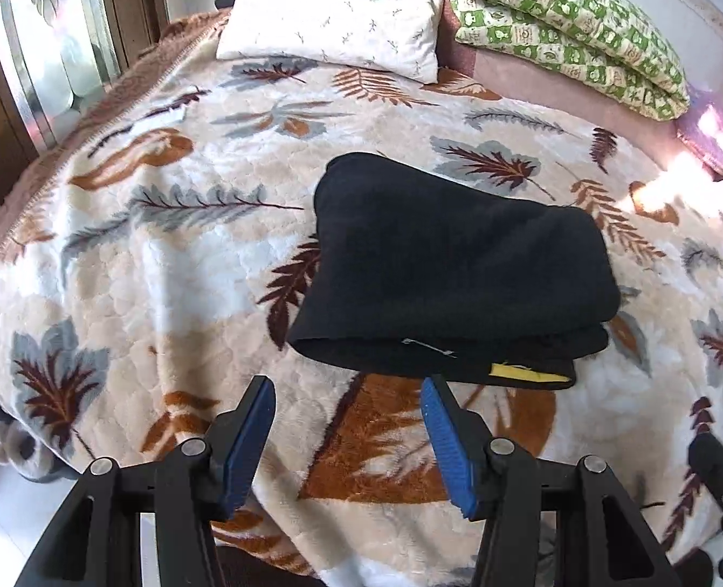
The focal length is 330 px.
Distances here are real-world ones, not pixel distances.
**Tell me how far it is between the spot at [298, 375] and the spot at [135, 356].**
109mm

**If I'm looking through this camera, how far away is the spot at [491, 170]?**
333mm

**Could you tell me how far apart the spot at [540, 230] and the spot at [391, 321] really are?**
124mm

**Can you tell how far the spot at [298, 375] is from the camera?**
174mm

